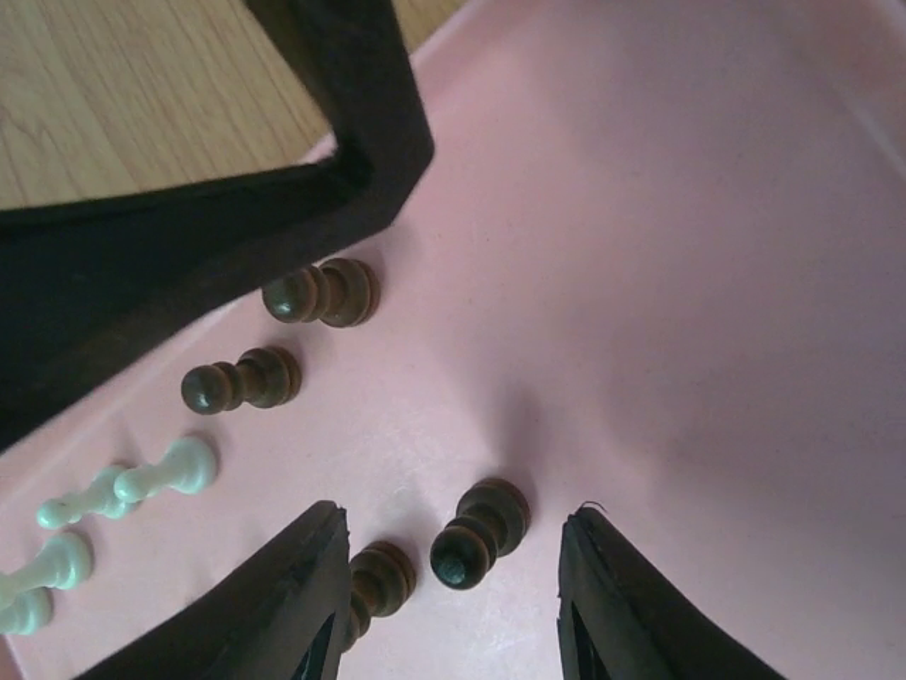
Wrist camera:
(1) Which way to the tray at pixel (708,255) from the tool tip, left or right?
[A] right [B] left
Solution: [A]
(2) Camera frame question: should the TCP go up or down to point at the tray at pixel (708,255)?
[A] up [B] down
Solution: [A]
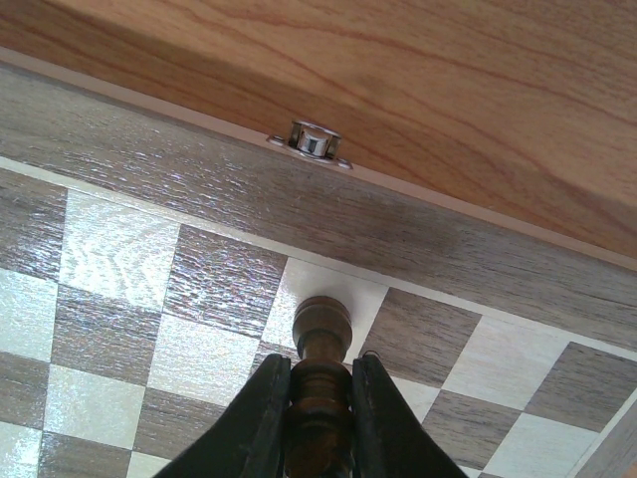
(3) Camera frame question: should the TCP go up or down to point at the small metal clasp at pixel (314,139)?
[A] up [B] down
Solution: [A]
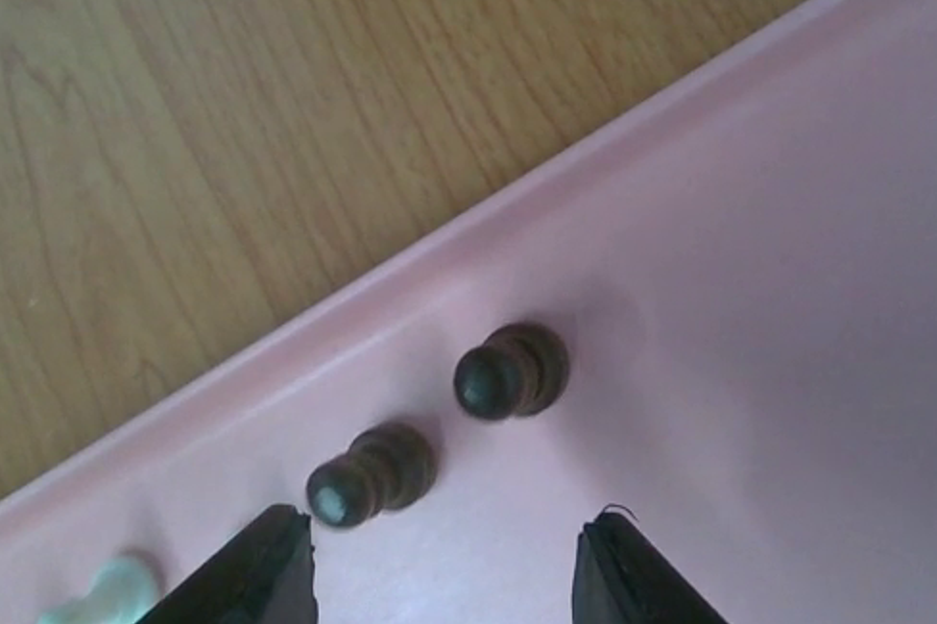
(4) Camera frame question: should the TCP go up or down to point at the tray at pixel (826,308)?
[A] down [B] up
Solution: [B]
